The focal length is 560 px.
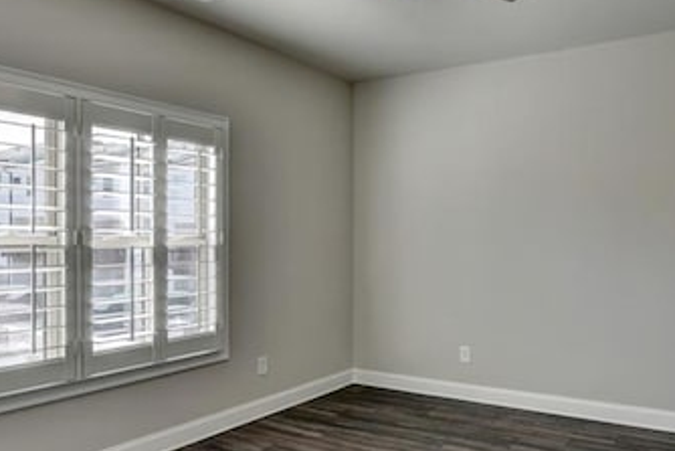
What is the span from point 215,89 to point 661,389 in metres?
3.70

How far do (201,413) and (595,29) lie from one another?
370 centimetres

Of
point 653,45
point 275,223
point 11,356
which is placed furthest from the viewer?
point 275,223

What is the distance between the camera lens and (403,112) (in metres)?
4.87

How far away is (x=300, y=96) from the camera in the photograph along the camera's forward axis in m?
4.67

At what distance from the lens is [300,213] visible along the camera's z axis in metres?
4.67

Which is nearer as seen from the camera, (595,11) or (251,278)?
(595,11)

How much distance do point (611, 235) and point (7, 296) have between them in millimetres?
3593

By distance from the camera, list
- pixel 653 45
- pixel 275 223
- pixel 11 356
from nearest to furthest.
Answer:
pixel 11 356 < pixel 653 45 < pixel 275 223

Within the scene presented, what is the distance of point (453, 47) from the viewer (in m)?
4.08

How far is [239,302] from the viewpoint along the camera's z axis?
13.7 feet

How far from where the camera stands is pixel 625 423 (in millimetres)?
3606

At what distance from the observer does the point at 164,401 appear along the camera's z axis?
3.72 m

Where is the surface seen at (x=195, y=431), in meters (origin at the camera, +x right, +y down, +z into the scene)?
(-0.89, 1.35, 3.86)

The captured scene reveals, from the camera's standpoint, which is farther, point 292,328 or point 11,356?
point 292,328

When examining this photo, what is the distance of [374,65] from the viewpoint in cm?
464

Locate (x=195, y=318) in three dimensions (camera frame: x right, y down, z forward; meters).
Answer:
(-0.88, 0.61, 3.86)

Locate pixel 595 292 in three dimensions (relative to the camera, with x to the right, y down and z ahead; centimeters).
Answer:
(189, 49, 379)

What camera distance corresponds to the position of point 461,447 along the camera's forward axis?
11.3 feet

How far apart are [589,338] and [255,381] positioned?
8.15ft

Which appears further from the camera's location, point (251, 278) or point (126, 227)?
point (251, 278)

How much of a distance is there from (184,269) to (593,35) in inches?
125

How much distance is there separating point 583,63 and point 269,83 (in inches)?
92.8
